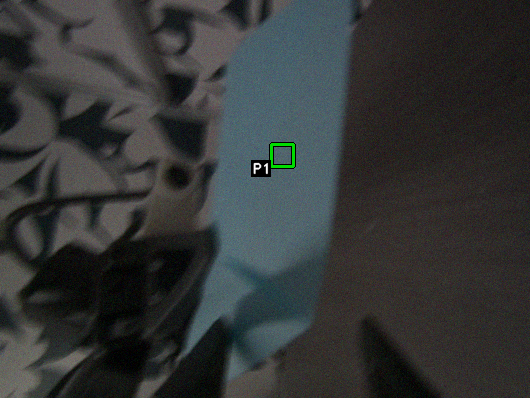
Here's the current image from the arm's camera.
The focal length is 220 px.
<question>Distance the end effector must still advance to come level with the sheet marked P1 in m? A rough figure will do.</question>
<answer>The sheet marked P1: 0.02 m.</answer>
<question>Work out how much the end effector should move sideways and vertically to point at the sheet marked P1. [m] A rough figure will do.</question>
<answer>Shift it 0.00 m left and 0.06 m up.</answer>
